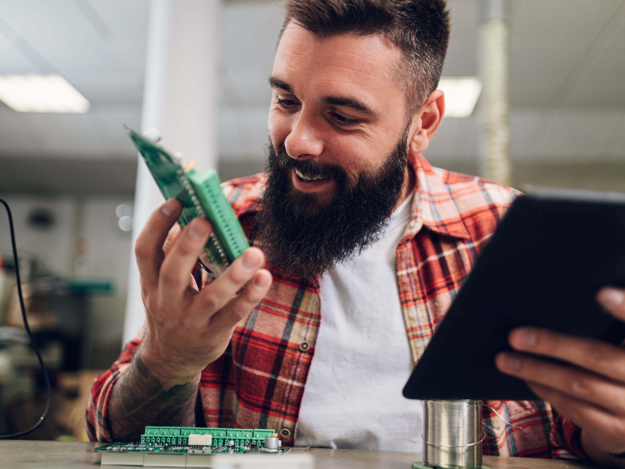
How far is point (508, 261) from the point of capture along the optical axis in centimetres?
45

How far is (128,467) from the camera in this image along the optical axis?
0.61 metres

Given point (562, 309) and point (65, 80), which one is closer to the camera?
point (562, 309)

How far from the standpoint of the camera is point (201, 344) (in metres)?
0.63

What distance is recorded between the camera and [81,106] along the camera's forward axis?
15.8 feet

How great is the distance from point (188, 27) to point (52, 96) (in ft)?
8.66

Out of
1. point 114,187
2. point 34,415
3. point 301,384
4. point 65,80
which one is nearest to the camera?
point 301,384

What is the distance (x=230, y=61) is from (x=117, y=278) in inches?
198

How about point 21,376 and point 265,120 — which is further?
point 265,120

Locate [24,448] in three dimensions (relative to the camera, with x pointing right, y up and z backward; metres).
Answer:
(-0.45, -0.33, -0.75)

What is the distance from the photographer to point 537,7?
9.70 feet

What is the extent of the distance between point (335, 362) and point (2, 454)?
584 mm

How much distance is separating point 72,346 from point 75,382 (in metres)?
1.01

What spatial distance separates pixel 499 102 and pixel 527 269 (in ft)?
6.92

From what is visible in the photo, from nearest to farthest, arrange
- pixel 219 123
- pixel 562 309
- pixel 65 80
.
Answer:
pixel 562 309, pixel 65 80, pixel 219 123

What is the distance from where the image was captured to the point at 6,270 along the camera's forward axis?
12.2ft

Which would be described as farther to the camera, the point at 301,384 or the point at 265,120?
the point at 265,120

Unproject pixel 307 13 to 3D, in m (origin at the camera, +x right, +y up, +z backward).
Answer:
(-0.01, 0.45, -0.96)

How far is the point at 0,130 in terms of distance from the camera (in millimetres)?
5309

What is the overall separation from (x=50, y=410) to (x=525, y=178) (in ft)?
18.9

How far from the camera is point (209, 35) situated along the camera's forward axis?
110 inches

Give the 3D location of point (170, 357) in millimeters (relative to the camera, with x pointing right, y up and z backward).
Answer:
(-205, -176, -686)

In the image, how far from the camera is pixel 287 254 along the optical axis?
1.01 m
